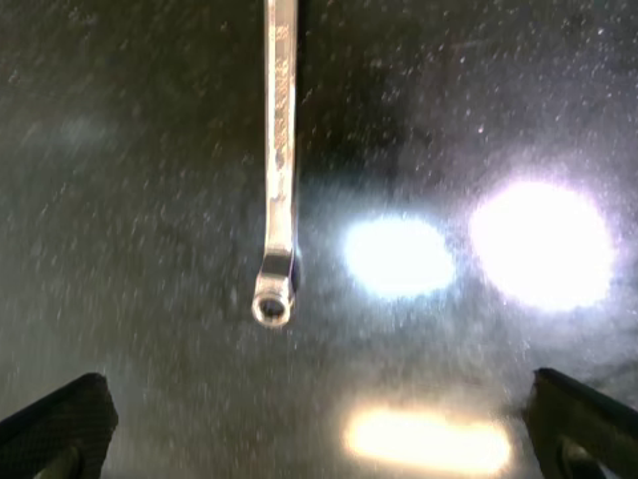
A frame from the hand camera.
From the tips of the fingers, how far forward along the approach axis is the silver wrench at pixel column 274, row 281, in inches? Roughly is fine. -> 3 in ahead.
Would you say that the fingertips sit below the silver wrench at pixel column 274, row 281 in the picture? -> Yes.
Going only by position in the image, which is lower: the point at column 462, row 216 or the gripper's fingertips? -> The gripper's fingertips are lower in the image.
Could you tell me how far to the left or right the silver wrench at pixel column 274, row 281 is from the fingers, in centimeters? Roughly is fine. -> 2 cm to the left, more or less.
